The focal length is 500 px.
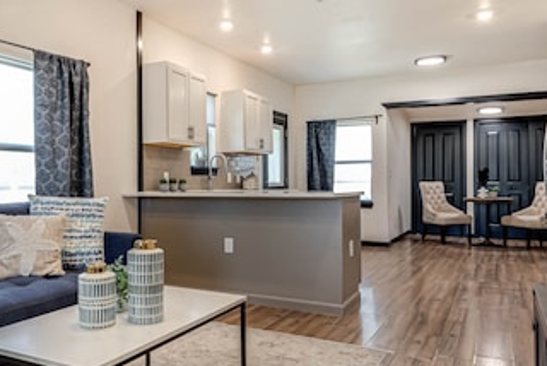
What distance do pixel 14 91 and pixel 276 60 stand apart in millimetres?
3953

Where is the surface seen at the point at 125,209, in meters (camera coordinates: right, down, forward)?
(-1.40, 0.25, 4.53)

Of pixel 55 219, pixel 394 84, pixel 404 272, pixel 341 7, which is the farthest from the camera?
pixel 394 84

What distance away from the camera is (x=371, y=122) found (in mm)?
8058

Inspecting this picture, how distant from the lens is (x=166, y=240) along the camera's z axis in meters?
4.57

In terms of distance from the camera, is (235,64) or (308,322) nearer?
(308,322)

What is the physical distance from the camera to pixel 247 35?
5605 millimetres

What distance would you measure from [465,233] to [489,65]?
3.01 metres

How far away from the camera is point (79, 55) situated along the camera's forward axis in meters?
3.94

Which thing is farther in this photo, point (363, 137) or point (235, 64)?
point (363, 137)

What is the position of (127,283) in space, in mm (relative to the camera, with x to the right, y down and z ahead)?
(-620, 420, 2028)

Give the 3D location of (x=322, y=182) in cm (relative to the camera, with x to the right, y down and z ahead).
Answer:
(73, -2, 821)

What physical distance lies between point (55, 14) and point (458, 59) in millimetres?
5257

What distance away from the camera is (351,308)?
417 cm

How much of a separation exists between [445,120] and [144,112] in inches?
245

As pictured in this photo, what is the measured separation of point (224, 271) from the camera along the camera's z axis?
4362mm

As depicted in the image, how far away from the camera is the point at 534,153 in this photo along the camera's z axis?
28.7ft

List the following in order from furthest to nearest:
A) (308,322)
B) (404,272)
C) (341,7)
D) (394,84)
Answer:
(394,84), (404,272), (341,7), (308,322)

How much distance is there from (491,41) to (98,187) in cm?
479

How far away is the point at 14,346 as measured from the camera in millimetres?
1649

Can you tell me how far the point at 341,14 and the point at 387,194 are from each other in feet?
12.1

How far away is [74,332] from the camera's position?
183 centimetres
